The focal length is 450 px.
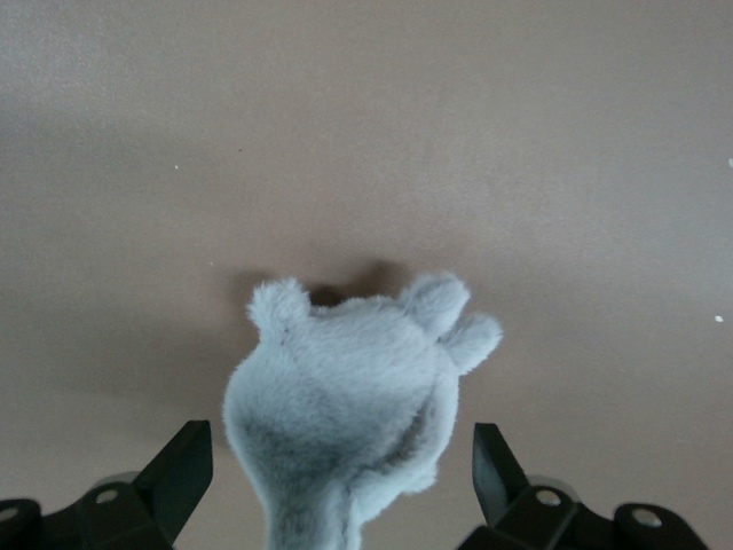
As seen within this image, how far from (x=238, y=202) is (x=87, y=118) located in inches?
2.42

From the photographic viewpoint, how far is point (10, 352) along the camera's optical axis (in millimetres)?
177

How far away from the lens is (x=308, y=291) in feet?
0.64

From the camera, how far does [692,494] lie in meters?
0.27

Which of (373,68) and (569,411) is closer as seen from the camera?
(373,68)

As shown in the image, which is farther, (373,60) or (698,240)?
(698,240)

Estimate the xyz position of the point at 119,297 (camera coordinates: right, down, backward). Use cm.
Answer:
(-10.3, 0.7, -18.1)

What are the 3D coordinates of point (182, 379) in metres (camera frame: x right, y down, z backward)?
(-0.082, 0.044, -0.193)

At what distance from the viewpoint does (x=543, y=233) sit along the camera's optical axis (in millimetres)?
211

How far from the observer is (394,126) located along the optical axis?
0.19 meters

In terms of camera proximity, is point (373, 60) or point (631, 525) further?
point (373, 60)

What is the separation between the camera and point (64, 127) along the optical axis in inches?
6.43

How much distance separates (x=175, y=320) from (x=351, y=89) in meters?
0.12

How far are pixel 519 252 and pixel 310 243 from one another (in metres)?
0.10

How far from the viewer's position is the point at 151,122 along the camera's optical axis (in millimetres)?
168

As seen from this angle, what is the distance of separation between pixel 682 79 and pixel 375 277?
0.563ft

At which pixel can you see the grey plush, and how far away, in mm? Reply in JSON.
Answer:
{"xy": [344, 418], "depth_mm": 146}

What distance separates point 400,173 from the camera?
0.626 feet
